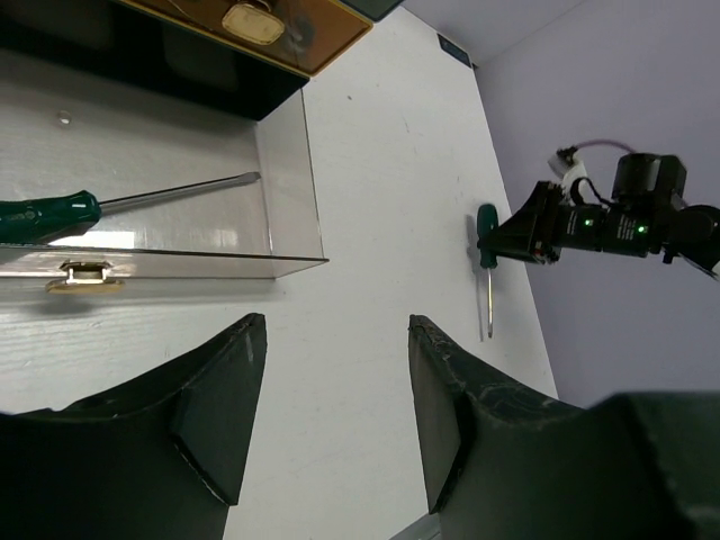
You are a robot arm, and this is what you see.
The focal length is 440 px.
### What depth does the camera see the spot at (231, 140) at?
Looks like 0.397 metres.

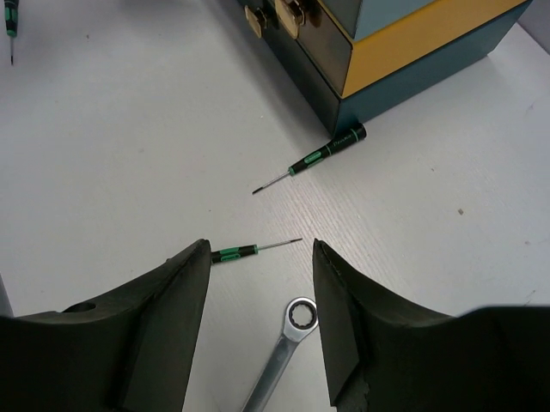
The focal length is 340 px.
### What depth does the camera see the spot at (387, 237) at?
Looks like 0.365 metres.

